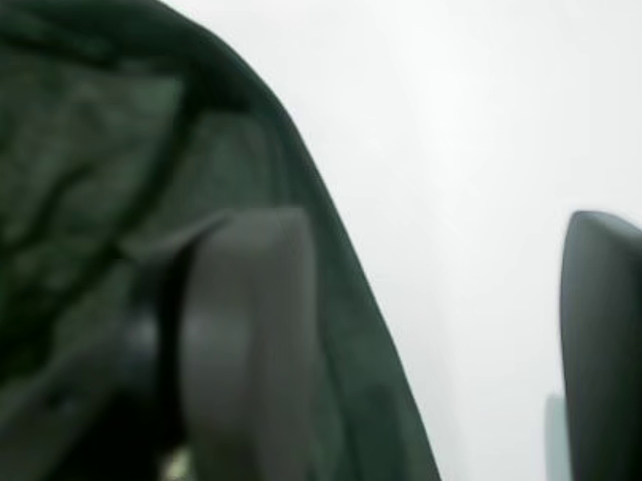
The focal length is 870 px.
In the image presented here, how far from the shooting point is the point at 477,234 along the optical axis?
236mm

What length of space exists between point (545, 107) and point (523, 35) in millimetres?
21

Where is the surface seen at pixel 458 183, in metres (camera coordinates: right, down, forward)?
(0.038, -0.016, 0.239)

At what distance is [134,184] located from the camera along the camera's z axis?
0.710ft

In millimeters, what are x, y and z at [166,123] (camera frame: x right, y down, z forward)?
(-34, -27, 215)

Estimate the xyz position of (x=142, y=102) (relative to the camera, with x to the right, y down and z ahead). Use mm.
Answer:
(-39, -31, 214)

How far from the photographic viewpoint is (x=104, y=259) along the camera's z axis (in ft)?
0.72

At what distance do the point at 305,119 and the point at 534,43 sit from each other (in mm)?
66

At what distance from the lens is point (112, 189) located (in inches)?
8.49

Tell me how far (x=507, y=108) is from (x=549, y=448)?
9.4 centimetres

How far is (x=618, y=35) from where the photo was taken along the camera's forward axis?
23.7 centimetres

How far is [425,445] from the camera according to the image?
220mm

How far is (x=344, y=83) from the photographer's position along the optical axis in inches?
9.67

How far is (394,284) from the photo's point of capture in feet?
0.78

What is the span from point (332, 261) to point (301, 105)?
0.05m

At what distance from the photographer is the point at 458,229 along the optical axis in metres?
0.24

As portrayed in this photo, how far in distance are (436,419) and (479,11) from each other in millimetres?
113
